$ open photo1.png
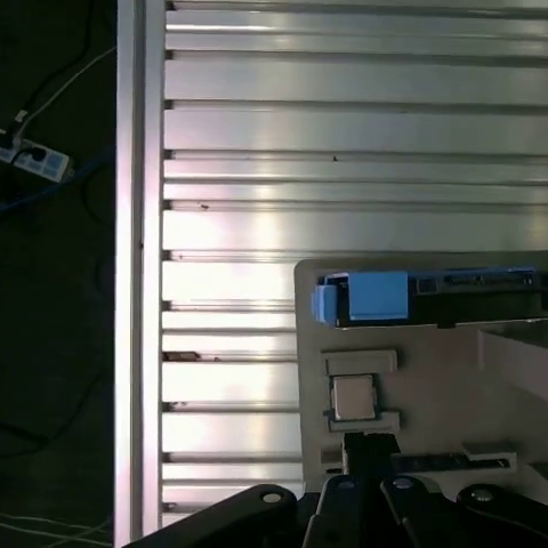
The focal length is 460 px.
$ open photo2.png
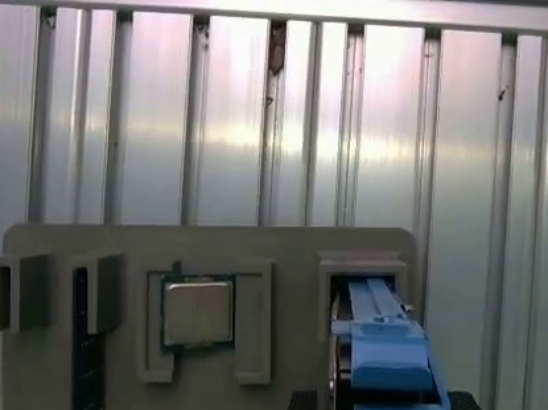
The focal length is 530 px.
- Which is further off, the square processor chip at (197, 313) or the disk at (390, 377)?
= square processor chip
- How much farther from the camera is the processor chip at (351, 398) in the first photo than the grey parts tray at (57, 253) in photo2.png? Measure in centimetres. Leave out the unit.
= 8.1
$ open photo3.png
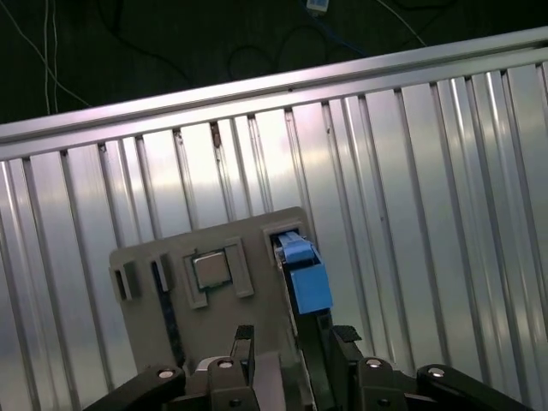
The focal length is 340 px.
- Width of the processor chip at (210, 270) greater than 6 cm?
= No.
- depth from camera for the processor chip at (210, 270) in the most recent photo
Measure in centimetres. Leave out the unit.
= 34.0
